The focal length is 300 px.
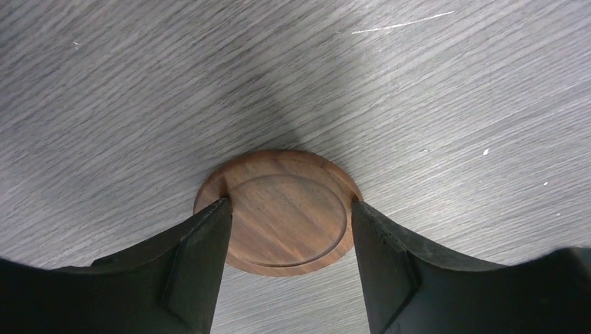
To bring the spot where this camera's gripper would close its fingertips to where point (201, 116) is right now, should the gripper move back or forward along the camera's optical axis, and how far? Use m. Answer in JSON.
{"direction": "back", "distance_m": 0.020}

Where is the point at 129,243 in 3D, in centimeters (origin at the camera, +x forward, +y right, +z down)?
(17.4, -9.6, 4.4)

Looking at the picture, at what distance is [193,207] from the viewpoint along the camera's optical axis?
0.502ft

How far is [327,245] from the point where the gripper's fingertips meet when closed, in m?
0.038

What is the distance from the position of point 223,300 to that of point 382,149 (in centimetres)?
15.4

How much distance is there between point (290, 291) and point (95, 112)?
16.0 cm

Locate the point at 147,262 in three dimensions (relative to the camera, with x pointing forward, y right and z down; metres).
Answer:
(0.071, -0.035, 0.022)

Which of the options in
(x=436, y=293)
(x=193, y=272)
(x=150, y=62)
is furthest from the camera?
(x=150, y=62)

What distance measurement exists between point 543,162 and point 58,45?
0.221m

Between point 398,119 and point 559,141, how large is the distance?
8.3 cm

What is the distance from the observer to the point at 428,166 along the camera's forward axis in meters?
0.149

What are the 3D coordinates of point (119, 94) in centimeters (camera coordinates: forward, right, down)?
(12.2, -7.2, -3.0)

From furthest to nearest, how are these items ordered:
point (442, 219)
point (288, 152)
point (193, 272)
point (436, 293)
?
point (442, 219)
point (288, 152)
point (193, 272)
point (436, 293)

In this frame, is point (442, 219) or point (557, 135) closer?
point (557, 135)

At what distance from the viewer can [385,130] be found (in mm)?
136

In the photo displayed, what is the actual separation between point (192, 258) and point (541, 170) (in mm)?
172

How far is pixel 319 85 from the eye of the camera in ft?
0.403

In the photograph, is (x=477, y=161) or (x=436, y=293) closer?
(x=436, y=293)

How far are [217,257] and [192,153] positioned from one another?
49 mm

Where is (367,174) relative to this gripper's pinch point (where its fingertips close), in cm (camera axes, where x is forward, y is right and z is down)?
(0.1, 3.9, -1.5)

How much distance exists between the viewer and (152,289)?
68 mm

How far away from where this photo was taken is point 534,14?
0.110 meters

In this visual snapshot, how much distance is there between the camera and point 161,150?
0.138m

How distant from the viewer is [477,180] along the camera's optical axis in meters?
0.156

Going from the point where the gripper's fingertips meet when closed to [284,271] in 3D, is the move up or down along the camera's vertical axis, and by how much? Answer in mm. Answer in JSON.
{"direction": "down", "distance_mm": 44}

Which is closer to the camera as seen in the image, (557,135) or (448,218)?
(557,135)

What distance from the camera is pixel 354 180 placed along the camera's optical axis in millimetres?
153
